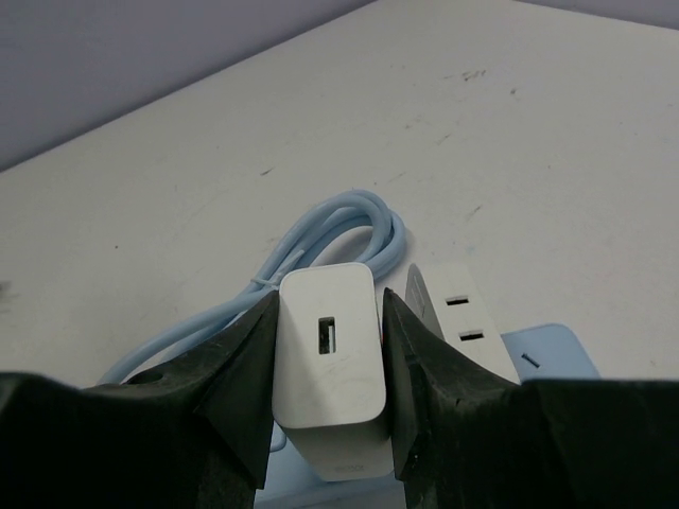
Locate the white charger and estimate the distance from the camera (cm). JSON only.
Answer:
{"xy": [330, 393], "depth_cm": 11.5}

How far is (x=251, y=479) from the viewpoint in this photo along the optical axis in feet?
0.314

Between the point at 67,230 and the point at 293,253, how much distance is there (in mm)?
291

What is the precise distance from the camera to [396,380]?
0.090 m

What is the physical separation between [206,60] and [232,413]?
23.31 inches

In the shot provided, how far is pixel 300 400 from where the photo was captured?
11.3 cm

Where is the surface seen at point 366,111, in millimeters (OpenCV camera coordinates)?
(18, -136, 403)

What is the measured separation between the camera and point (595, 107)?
0.320 metres

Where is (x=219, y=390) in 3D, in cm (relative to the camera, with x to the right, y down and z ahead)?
(-2.3, 2.4, 7.3)

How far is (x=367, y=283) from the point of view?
139 millimetres

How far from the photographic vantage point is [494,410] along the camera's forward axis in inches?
1.53

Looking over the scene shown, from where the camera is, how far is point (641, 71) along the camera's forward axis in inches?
13.17

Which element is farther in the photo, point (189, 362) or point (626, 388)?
point (189, 362)

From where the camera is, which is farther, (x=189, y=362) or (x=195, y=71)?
(x=195, y=71)

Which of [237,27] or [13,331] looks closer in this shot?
[13,331]

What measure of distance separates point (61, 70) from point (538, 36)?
540mm

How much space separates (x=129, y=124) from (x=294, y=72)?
0.223 m

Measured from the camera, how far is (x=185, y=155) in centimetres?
45.0
